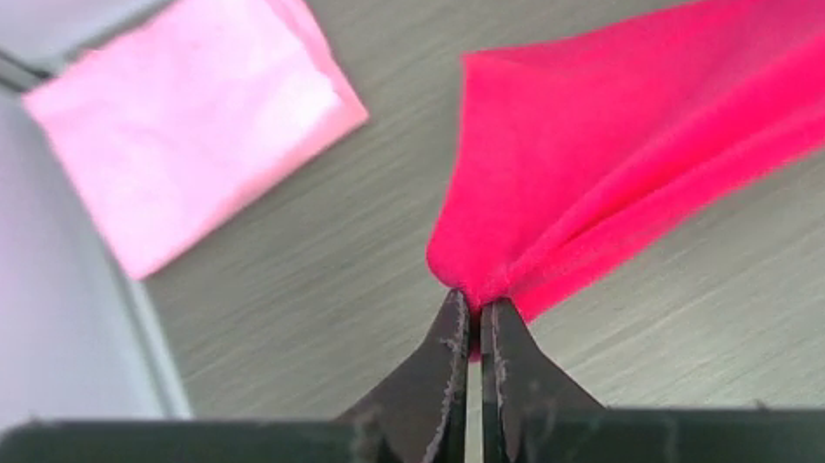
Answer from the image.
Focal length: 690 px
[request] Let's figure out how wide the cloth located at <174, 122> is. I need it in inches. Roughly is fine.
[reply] 10 inches.
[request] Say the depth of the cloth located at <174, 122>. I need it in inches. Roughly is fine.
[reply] 23 inches.
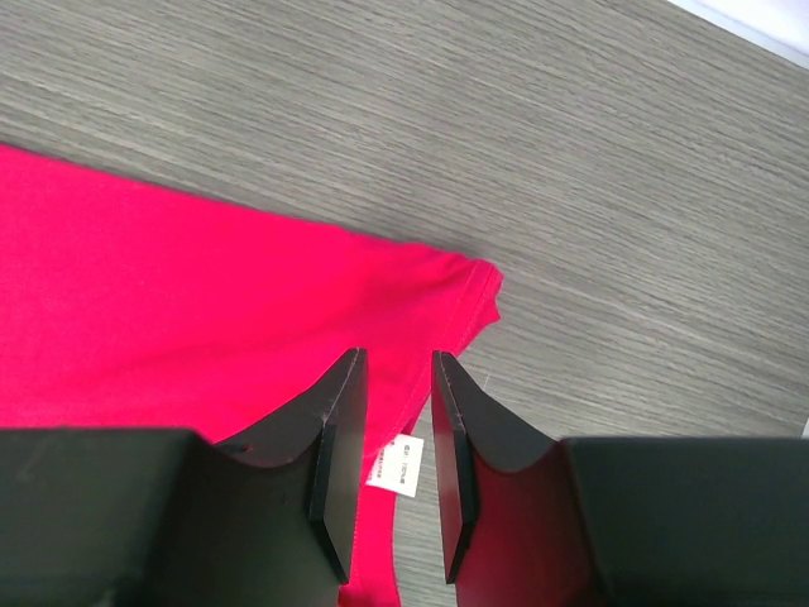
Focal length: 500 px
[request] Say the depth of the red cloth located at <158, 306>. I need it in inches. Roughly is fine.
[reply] 8 inches.
